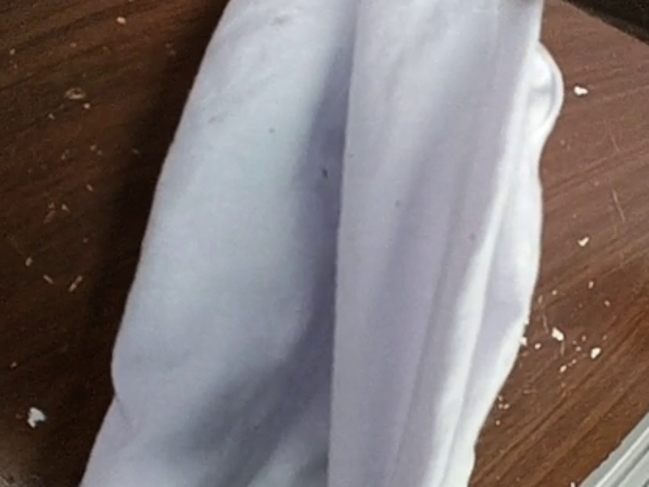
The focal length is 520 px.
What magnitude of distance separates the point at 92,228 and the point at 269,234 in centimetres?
4.5

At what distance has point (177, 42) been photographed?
0.406ft

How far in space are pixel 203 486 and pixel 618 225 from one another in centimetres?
20.7

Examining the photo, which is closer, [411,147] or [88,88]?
[411,147]

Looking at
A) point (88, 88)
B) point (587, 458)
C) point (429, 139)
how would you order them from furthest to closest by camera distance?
point (587, 458)
point (88, 88)
point (429, 139)

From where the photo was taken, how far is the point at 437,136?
3.62 inches

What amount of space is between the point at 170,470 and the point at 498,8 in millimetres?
117

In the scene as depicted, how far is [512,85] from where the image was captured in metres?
0.09

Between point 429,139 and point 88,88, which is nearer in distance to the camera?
point 429,139

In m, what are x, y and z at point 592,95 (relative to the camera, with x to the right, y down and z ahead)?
(0.113, -0.067, 0.201)

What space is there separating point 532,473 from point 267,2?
0.20 m

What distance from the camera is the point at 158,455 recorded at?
4.08 inches

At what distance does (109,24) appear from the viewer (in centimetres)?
11.6

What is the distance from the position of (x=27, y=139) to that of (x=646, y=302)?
0.27 m

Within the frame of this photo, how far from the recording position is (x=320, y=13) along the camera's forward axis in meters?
0.11

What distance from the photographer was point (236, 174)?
4.18 inches

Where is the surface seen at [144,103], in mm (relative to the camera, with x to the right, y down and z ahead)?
(-44, -34, 121)

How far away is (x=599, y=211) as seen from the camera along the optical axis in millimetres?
207

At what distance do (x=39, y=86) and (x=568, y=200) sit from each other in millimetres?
188

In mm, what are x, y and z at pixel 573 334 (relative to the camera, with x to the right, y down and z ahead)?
(105, 38, 202)

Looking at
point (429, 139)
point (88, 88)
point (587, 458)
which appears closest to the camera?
point (429, 139)

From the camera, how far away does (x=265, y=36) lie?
0.11 m
